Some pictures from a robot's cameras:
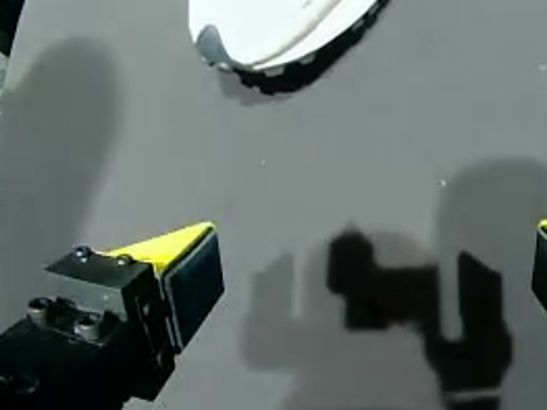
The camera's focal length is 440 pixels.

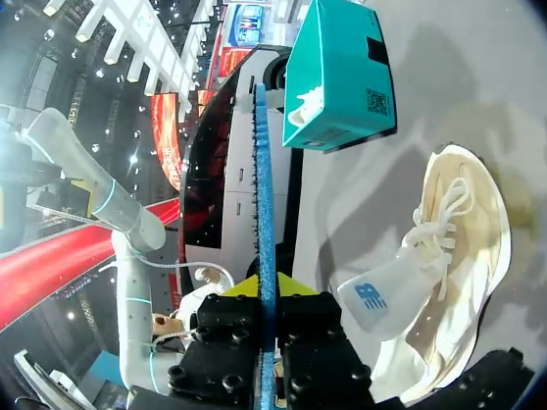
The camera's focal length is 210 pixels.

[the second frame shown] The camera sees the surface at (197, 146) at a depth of 2454 millimetres.
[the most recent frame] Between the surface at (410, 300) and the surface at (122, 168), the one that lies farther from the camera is the surface at (122, 168).
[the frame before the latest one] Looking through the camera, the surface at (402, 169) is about 224 millimetres away.
